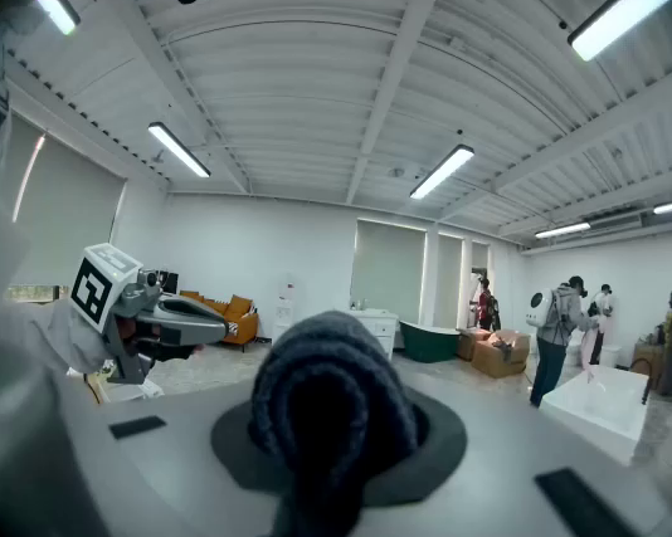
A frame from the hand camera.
> please estimate depth for the surface at (288, 151)
Measure in m. Reply in plain English.
Somewhere near 2.20m.
> Would you say the surface at (205, 271) lies more than 4m from where the camera is?
No
> ok so the surface at (410, 140) and the surface at (482, 260), which one is further away from the camera in this shot
Reply in plain English.
The surface at (482, 260), by depth.
